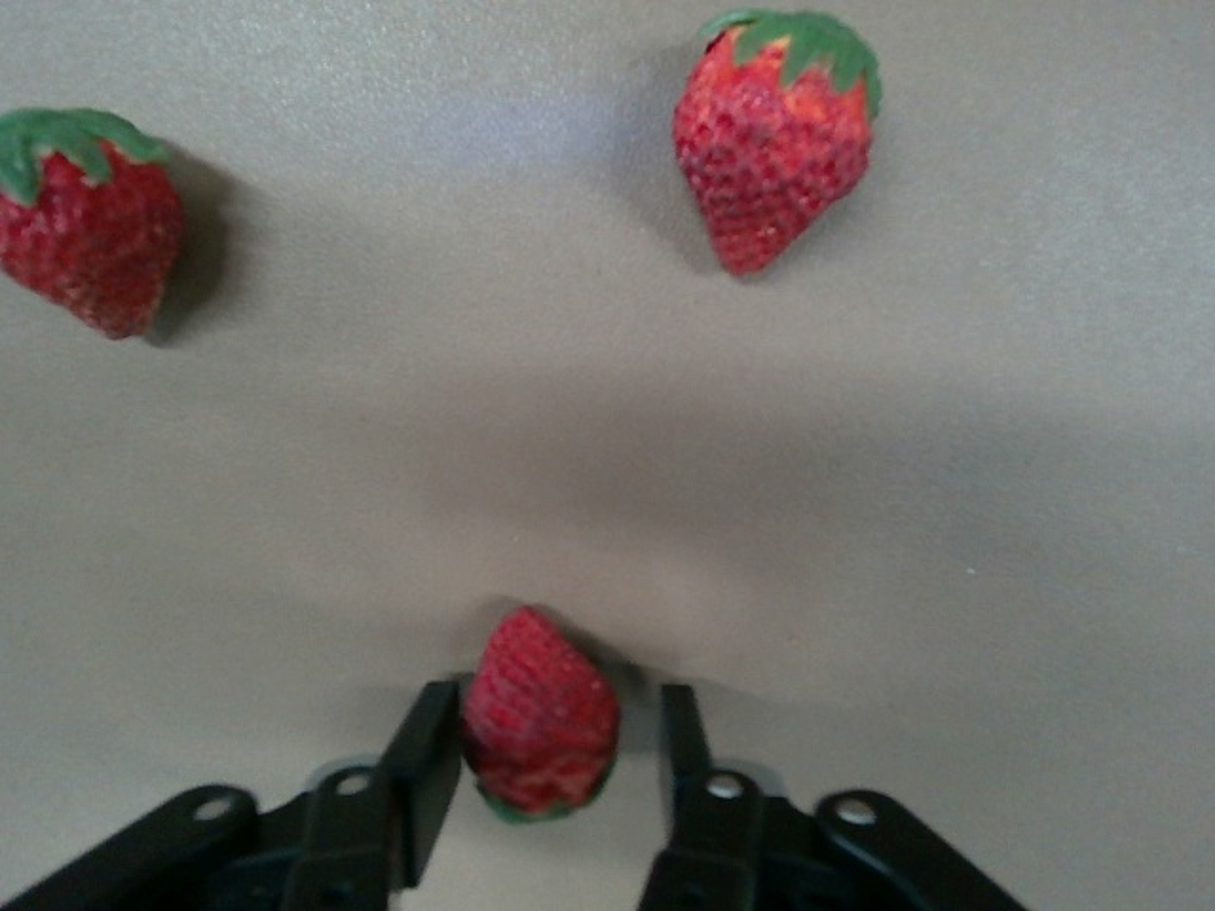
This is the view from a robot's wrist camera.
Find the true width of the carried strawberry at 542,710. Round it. 3cm
